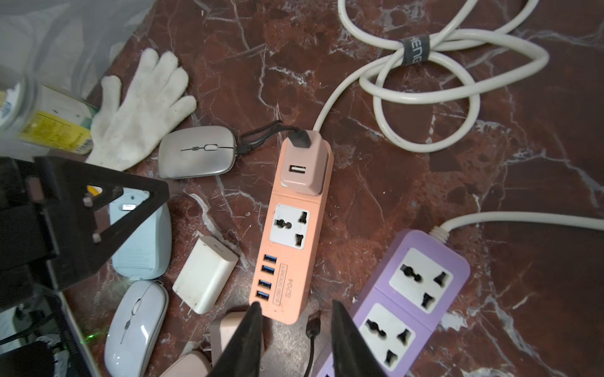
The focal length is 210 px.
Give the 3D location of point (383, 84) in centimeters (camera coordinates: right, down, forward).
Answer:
(9.4, -10.4, 22.4)

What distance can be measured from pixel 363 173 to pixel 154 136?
277mm

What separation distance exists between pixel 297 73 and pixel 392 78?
0.346 feet

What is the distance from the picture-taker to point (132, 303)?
0.240m

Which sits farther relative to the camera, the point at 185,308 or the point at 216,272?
the point at 185,308

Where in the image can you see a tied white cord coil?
(441, 81)

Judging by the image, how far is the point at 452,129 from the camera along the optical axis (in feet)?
0.659

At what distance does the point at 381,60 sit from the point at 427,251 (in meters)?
0.177

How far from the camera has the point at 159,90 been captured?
29.9 centimetres

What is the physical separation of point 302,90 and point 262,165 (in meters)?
0.093

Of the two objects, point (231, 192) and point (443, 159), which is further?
point (231, 192)

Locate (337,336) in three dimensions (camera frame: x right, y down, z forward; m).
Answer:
(0.016, 0.052, 0.081)

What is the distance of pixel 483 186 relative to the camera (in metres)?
0.187

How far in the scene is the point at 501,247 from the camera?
178mm

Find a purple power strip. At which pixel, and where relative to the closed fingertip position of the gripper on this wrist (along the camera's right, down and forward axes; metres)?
(409, 293), offset (0.088, 0.025, 0.069)

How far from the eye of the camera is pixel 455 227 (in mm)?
188

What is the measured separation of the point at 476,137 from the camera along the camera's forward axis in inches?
7.66

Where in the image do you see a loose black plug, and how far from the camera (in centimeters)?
(314, 322), 19.1 centimeters

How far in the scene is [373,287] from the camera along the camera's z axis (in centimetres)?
17.2

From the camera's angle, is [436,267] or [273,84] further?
[273,84]

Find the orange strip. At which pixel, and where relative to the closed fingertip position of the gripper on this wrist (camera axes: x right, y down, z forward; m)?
(291, 244), offset (-0.004, -0.004, 0.099)
